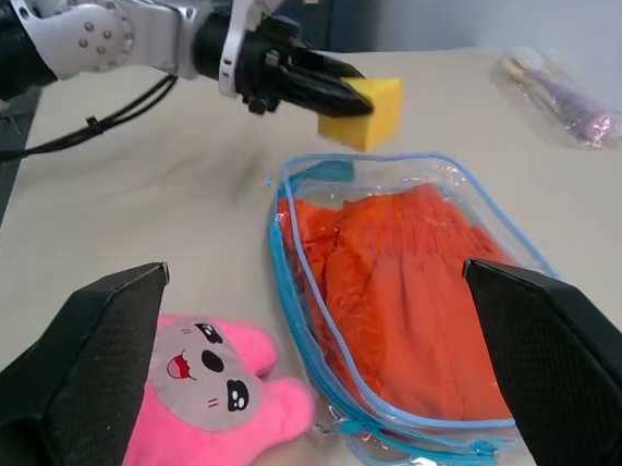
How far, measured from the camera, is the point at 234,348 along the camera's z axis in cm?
22.2

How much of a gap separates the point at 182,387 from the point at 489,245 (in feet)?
0.844

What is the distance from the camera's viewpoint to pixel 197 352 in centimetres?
20.0

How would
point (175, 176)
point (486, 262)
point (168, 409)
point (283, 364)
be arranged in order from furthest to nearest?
point (175, 176)
point (283, 364)
point (168, 409)
point (486, 262)

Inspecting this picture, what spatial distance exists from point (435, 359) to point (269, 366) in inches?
3.63

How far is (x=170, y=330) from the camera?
0.208 metres

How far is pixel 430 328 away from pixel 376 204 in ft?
0.421

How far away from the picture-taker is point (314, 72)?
26.8cm

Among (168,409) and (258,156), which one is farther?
(258,156)

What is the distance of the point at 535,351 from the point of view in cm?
7.5

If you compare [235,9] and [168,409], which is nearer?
[168,409]

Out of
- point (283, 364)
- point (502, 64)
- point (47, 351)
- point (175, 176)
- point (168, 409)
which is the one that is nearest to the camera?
point (47, 351)

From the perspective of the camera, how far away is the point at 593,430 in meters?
0.062

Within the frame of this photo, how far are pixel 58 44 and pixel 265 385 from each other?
235 millimetres

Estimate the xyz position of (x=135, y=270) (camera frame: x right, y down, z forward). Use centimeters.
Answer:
(-3.8, 0.8, 9.1)

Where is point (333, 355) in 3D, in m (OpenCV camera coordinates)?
(0.012, 0.065, 0.229)

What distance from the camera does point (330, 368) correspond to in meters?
0.224

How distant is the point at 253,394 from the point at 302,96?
0.177m

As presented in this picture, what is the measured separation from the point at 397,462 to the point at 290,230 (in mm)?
164

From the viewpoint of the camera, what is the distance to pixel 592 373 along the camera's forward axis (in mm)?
62

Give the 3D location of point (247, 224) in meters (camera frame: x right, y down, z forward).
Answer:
(-0.054, -0.007, 0.367)

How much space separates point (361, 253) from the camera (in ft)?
1.002

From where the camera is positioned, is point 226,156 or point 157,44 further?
point 226,156
